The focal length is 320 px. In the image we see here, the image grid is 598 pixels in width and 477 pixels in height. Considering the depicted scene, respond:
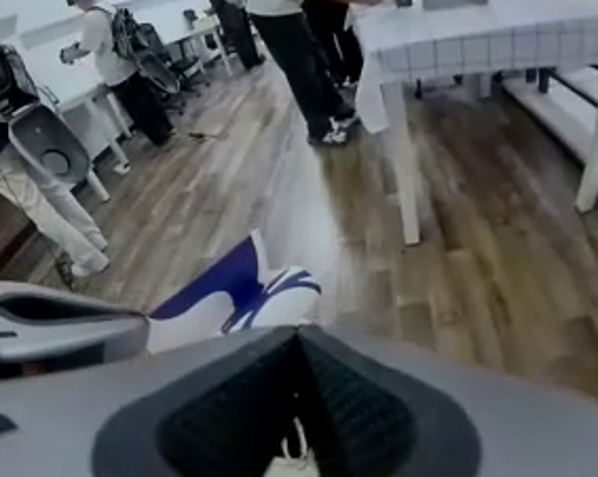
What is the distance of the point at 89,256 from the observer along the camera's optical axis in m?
1.592

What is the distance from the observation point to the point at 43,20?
204.7 centimetres

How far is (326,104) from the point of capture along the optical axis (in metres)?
1.741

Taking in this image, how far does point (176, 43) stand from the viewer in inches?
135.52

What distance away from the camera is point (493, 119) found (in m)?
1.554

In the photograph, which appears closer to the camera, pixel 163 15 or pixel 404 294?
pixel 404 294

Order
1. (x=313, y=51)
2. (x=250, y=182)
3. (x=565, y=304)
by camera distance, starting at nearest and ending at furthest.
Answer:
1. (x=565, y=304)
2. (x=313, y=51)
3. (x=250, y=182)

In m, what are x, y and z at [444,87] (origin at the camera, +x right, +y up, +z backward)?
(1.044, 1.031, -1.960)

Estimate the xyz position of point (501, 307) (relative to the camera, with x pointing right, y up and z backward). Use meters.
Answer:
(0.626, -0.236, -0.918)

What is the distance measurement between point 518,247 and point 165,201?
1.927m

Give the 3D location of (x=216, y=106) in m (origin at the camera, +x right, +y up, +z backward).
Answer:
(-0.871, 1.349, -3.063)

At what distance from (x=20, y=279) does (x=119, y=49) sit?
6.261 feet

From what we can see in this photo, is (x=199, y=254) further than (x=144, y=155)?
No

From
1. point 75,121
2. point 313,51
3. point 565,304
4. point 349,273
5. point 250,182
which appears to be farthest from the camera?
point 75,121

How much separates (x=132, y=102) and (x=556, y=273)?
10.018 feet

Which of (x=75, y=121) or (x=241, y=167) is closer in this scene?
(x=241, y=167)

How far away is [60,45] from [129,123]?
116.5 centimetres

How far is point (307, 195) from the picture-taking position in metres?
1.598

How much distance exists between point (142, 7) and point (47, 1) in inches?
56.60

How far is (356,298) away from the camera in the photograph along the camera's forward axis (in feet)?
3.681

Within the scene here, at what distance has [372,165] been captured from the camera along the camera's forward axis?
5.256ft

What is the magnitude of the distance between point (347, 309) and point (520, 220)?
73.9 centimetres

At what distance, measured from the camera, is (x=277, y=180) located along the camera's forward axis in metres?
1.770
